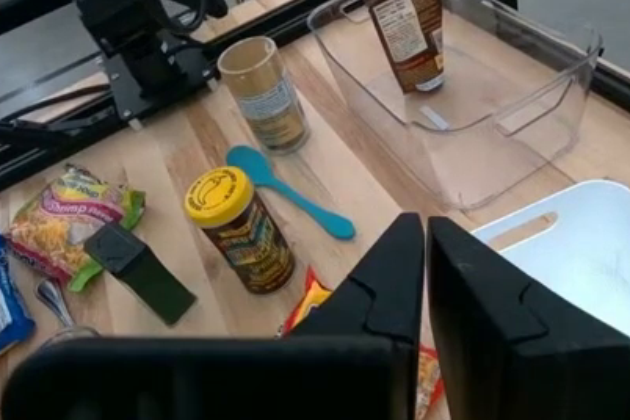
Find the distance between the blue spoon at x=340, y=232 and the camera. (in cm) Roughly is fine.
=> 45
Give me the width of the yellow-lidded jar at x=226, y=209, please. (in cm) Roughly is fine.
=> 5
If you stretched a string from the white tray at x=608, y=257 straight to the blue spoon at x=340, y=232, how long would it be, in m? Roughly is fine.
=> 0.22
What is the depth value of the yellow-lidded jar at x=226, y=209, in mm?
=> 353
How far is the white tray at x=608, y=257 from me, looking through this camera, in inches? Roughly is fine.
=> 14
